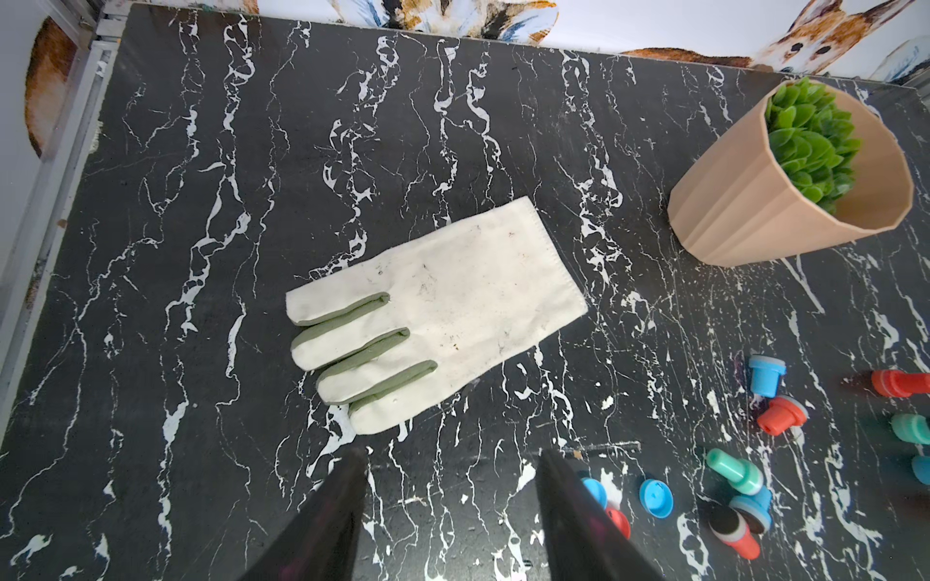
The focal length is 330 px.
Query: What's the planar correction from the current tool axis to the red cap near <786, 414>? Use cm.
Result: 31.1 to the right and 15.1 down
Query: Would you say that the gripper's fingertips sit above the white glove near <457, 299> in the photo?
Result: no
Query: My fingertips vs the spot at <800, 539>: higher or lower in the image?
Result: higher
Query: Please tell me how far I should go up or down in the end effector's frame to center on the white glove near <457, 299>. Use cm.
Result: 5.9 down
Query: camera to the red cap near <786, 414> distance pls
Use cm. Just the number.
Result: 30.3
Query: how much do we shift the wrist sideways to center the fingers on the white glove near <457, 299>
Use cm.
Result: 0.2 to the right
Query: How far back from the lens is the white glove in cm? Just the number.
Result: 29.9
